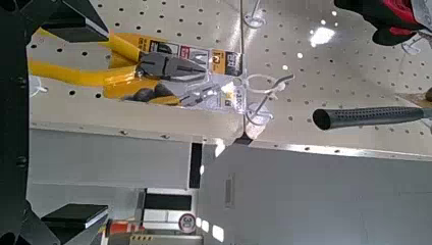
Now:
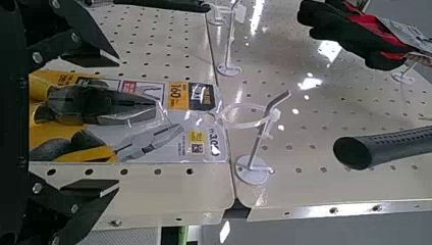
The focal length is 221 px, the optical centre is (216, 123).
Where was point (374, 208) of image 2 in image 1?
[335, 151]
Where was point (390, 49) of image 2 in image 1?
[401, 25]
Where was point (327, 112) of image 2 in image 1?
[328, 75]
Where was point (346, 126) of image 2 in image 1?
[340, 89]
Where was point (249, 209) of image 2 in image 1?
[251, 140]
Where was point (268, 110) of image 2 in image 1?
[277, 83]
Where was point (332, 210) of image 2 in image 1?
[306, 148]
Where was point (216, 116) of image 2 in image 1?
[242, 81]
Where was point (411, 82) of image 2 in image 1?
[416, 52]
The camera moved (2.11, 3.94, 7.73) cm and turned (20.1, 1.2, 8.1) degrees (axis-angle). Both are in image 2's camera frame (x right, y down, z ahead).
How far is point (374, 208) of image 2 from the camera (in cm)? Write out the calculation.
Match in image 1: (335, 151)
Lens distortion: small
With the camera's turn undone = (335, 151) rotated by (-20.1, -1.2, -8.1) degrees = (349, 217)
Shift in x = 349 - 374 = -25 px
Pixels from centre = 349 - 216 = 133 px
Depth = (focal length * move right - pixels from centre * move ahead) / shift = (221 * 2.11 - 133 * 7.73) / (-25) = (466.31 - 1028.09) / (-25) = -561.78 / (-25) = 22.5 cm
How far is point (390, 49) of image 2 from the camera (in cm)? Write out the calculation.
Match in image 1: (401, 25)
Lens distortion: small
With the camera's turn undone = (401, 25) rotated by (-20.1, -1.2, -8.1) degrees = (367, 88)
Shift in y = 88 - 49 = 39 px
Pixels from centre = 88 - 123 = -35 px
Depth = (focal length * move down - pixels from centre * move ahead) / shift = (221 * 3.94 - (-35) * 7.73) / 39 = (870.74 - (-270.55)) / 39 = 1141.29 / 39 = 29.3 cm
